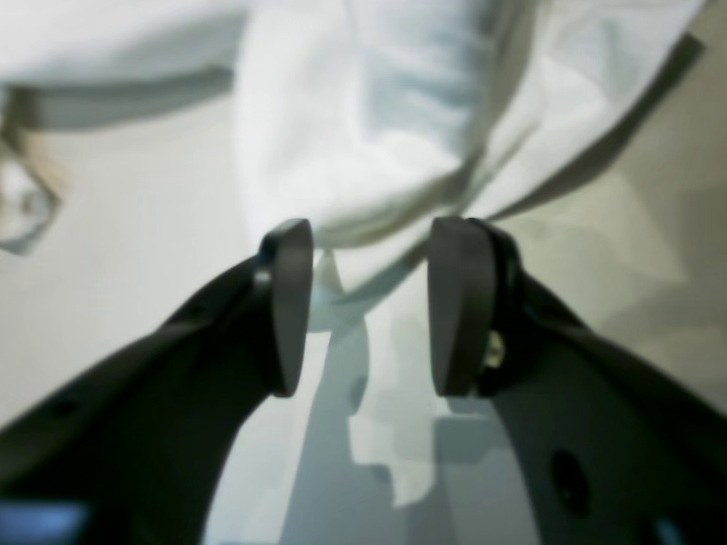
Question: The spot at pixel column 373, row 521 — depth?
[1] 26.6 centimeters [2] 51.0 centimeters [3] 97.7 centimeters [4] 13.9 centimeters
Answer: 4

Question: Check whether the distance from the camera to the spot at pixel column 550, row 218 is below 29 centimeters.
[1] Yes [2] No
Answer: 1

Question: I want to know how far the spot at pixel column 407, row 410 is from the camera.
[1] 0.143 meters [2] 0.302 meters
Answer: 1

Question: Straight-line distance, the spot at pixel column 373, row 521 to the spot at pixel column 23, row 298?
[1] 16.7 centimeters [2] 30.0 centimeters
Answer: 1

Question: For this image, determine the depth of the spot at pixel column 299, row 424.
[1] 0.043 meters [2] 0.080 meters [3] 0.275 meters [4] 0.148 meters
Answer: 4

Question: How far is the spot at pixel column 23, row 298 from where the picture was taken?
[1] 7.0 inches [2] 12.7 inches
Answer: 1

